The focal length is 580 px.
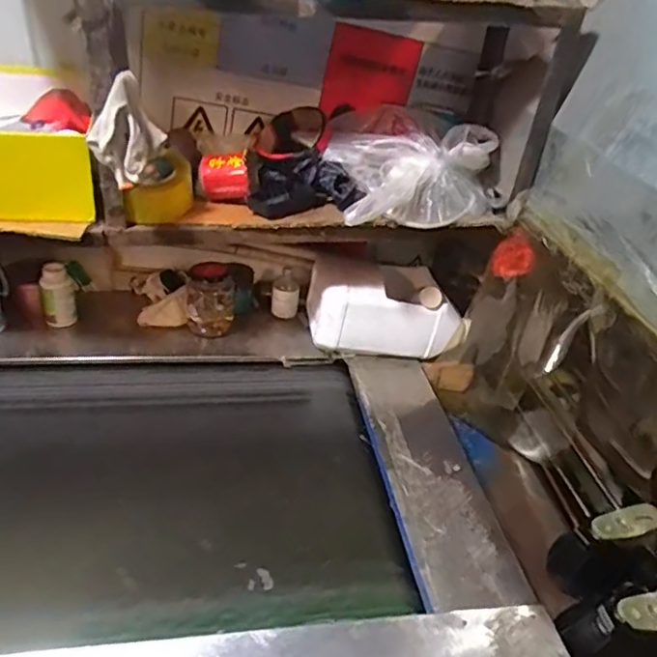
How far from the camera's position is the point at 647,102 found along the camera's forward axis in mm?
679

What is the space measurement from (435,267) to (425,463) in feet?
1.590

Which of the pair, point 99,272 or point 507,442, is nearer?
point 507,442

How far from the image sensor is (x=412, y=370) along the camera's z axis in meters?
1.049

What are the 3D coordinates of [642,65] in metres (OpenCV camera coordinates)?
(0.380, -0.318, 0.698)

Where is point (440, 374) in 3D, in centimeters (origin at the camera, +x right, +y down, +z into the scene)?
(20.7, 8.5, 107.0)

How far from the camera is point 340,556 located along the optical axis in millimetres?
711

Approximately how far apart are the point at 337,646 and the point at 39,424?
0.538 meters

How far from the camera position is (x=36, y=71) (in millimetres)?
847

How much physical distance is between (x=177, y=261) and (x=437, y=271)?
524 millimetres

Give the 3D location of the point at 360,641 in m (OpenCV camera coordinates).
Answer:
(0.033, 0.321, 0.593)

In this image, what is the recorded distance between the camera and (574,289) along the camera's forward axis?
2.511 ft

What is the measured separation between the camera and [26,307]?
98.4 centimetres

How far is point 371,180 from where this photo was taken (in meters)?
0.872

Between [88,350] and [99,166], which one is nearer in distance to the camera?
[99,166]

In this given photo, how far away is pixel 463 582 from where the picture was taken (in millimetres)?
680

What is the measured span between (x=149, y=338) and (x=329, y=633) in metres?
0.597

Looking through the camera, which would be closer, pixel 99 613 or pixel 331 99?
pixel 99 613

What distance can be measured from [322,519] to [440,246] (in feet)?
2.055

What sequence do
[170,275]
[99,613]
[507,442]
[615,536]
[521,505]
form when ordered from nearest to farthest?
[99,613]
[615,536]
[521,505]
[507,442]
[170,275]

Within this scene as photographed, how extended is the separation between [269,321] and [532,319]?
496 mm

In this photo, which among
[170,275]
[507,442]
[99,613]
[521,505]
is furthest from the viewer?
[170,275]

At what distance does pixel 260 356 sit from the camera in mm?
1015
